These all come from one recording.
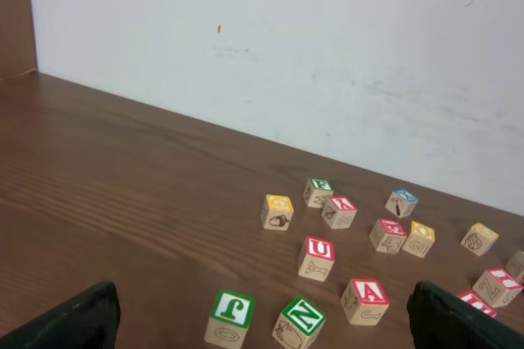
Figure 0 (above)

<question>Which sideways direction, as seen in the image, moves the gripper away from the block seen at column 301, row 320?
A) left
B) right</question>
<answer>A) left</answer>
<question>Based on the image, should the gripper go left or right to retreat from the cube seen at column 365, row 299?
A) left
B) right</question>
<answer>A) left</answer>
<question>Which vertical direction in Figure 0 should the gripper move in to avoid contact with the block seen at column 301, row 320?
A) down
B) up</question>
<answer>B) up</answer>
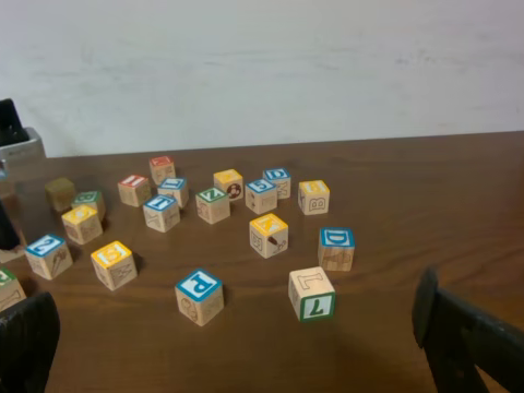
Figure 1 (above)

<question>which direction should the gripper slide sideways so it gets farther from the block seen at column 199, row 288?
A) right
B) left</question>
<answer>A) right</answer>
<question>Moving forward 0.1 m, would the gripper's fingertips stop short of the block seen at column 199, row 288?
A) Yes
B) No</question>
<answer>A) Yes</answer>
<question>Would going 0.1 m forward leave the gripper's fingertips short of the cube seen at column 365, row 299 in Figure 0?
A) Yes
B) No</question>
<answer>A) Yes</answer>
